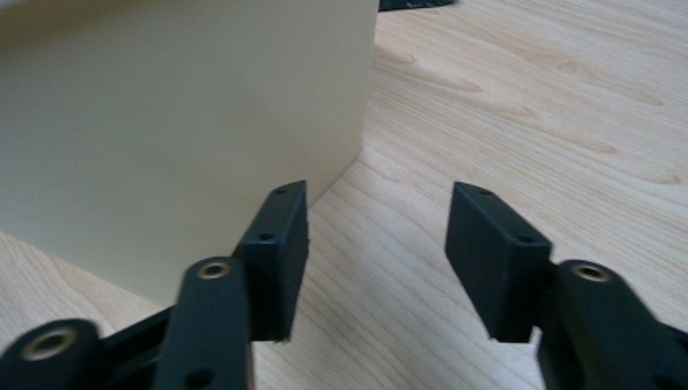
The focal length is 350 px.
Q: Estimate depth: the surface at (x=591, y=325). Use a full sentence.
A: The scene depth at the surface at (x=591, y=325) is 54 millimetres.
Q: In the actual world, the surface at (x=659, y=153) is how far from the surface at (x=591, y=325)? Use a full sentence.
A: The vector from the surface at (x=659, y=153) to the surface at (x=591, y=325) has a length of 207 millimetres.
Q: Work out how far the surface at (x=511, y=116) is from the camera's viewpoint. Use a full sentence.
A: Relative to the camera, the surface at (x=511, y=116) sits at a depth of 217 millimetres.
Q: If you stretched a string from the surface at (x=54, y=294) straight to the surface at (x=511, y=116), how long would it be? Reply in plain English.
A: Straight-line distance, the surface at (x=54, y=294) to the surface at (x=511, y=116): 260 millimetres.
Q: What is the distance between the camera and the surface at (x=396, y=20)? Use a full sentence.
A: The camera sees the surface at (x=396, y=20) at a depth of 274 millimetres.
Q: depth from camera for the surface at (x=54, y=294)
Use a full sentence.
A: The distance from the camera to the surface at (x=54, y=294) comes out to 159 millimetres.
